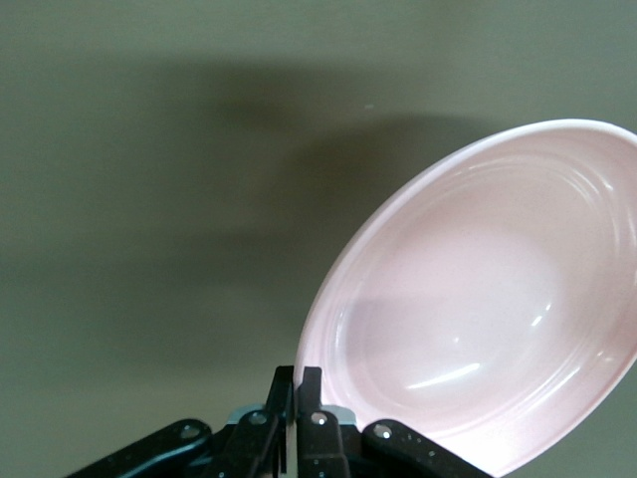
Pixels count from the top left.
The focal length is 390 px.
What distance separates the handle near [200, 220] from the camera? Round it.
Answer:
not found
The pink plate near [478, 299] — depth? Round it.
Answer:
19 cm
